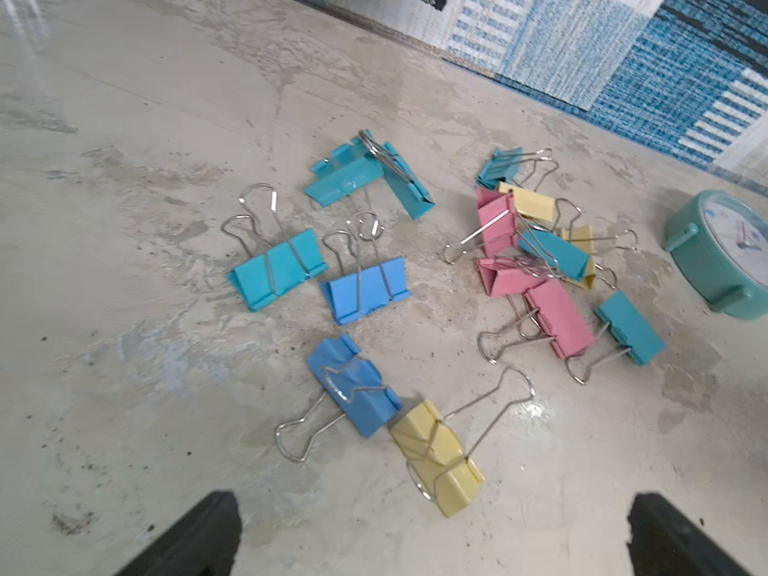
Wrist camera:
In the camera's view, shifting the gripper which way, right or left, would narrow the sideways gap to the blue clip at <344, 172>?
left
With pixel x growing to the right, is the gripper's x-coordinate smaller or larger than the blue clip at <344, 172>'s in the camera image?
larger
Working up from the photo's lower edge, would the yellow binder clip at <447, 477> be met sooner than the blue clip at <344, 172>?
yes
